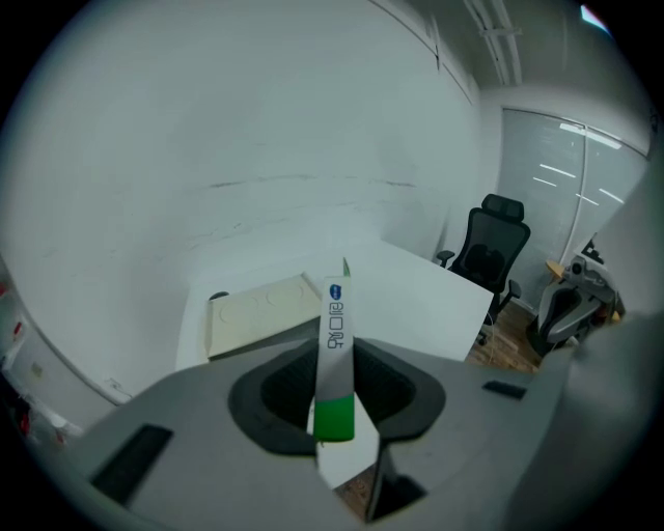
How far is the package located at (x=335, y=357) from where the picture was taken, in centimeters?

8.9 cm.

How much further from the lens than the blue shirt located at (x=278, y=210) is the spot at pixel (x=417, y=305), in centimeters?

Not in frame.

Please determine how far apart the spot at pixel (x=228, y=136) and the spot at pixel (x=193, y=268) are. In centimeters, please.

41.6 cm.

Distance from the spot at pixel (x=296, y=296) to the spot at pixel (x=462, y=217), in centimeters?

204.1 cm.

